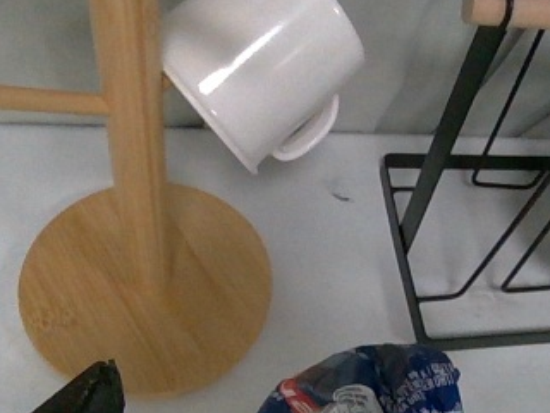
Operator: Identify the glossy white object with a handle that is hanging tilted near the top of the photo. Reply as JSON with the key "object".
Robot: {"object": "mug"}
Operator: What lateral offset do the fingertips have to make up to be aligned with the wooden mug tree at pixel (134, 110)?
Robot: 7.7 centimeters left
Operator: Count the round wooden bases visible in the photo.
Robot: Just one
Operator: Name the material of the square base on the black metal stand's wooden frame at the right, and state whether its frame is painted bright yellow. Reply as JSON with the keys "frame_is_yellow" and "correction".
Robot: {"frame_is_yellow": false, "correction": "The frame of the stand at the right is black and looks like metal wire or bar, not wood and not yellow."}
